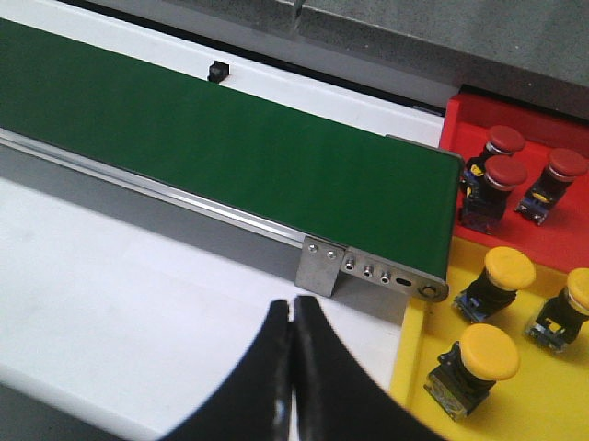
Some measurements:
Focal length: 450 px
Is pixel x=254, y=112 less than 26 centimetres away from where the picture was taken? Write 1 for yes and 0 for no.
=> 0
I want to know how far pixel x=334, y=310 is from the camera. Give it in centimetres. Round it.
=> 39
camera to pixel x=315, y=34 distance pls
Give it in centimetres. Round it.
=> 58
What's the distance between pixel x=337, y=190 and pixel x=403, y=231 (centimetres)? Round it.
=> 7
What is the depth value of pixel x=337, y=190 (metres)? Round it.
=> 0.39
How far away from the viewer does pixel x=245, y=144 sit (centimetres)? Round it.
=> 41
